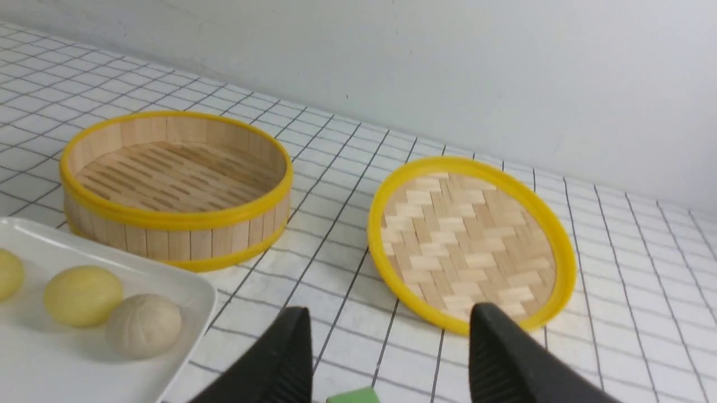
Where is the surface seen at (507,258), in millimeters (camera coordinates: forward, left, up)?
(543, -147, -51)

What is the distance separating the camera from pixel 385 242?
521mm

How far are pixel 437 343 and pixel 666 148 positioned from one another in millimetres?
507

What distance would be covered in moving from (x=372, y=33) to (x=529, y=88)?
24.9 cm

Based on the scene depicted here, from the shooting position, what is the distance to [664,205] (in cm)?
77.0

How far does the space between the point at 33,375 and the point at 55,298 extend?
0.184 feet

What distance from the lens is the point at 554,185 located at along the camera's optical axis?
76.6 cm

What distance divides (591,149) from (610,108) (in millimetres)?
67

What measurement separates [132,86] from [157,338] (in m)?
0.569

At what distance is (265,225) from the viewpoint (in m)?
0.503

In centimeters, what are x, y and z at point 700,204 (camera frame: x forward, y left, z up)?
(76.5, -49.6, 1.0)

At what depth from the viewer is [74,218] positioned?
0.471 meters

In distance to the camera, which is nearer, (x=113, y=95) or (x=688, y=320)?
(x=688, y=320)

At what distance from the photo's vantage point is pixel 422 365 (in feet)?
1.419

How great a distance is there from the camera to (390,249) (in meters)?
0.517

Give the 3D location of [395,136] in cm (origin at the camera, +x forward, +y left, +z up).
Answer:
(81.9, -4.2, 12.0)

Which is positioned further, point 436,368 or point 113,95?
point 113,95

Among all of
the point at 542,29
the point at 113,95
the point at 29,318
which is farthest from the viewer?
the point at 113,95

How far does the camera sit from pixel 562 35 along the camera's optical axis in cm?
70.2

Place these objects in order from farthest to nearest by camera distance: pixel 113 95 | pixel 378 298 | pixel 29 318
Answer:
pixel 113 95, pixel 378 298, pixel 29 318

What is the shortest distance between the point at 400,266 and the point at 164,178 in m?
0.274

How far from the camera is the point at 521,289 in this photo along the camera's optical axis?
51.8 centimetres

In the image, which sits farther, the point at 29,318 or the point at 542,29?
the point at 542,29
